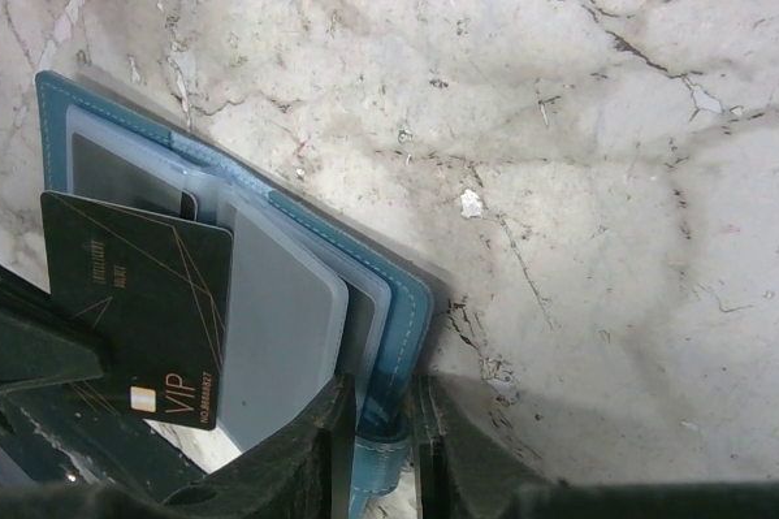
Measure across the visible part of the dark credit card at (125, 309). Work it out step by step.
Actual size ≈ 5.5 cm
Edge pixels: (55, 304), (224, 318)
Size in pixels = √((224 − 55)² + (318 − 304)²) = 170 px
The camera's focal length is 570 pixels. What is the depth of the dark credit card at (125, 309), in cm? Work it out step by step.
Distance from the camera = focal length × actual size / size in pixels = 570 × 5.5 / 170 = 18.4 cm
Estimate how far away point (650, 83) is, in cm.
10.1
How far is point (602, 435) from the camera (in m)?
0.13
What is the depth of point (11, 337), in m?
0.17
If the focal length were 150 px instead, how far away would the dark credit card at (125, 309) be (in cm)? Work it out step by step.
Distance from the camera = focal length × actual size / size in pixels = 150 × 5.5 / 170 = 4.9 cm
